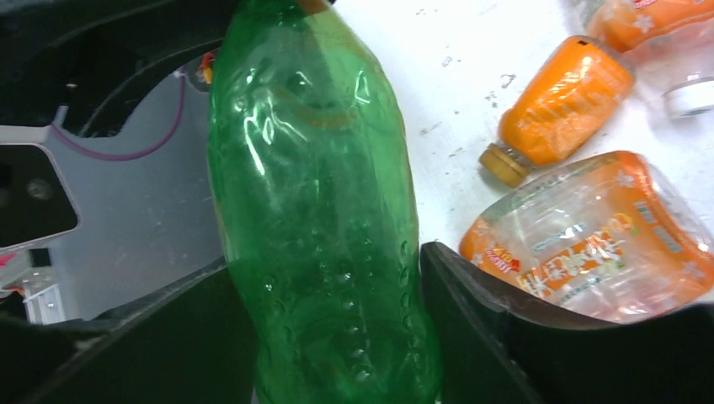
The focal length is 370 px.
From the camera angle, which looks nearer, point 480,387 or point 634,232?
point 480,387

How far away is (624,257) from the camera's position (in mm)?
249

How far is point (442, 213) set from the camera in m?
0.345

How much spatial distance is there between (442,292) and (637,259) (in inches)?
8.42

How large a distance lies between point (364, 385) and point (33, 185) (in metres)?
0.155

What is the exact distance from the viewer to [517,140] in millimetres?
282

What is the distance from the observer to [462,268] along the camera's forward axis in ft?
0.354

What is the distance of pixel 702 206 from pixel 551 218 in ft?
0.391

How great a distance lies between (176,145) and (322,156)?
45.3cm

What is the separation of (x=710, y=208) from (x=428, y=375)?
0.298 meters

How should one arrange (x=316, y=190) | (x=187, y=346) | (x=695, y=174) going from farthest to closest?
(x=695, y=174) → (x=316, y=190) → (x=187, y=346)

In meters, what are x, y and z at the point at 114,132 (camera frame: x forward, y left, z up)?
(0.157, 0.104, 0.030)

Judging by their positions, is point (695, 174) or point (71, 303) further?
point (71, 303)

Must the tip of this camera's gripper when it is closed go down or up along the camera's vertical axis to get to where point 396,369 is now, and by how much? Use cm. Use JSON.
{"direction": "down", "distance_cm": 2.9}

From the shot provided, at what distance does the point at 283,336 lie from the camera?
97 millimetres

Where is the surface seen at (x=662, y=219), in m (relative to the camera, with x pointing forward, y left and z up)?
(0.228, -0.195, -0.011)

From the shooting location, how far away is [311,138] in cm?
9.0

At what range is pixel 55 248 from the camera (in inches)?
22.24

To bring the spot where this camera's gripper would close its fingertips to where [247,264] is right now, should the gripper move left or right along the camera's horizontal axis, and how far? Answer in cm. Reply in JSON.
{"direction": "left", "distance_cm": 2.5}

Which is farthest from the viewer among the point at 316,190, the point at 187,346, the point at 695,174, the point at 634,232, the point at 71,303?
the point at 71,303

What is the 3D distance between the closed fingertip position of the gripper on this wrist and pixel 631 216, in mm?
209

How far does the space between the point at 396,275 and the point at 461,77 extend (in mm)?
299

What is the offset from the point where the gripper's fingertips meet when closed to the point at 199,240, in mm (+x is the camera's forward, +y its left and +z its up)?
(304, 189, -30)

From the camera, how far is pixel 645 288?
243 millimetres

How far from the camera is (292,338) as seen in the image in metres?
0.097

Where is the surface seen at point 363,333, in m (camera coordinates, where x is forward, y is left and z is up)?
(0.096, -0.002, -0.035)
